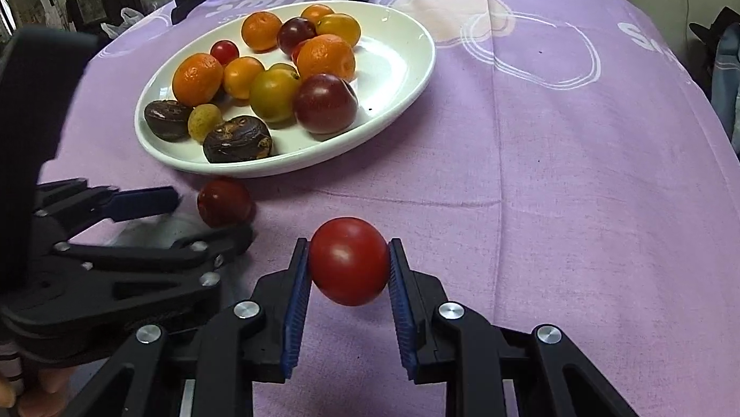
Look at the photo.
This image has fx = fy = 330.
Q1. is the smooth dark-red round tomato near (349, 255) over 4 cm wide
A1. no

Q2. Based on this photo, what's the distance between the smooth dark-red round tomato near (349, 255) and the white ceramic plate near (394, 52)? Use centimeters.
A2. 21.7 cm

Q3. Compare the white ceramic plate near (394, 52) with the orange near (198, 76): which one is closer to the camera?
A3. the orange

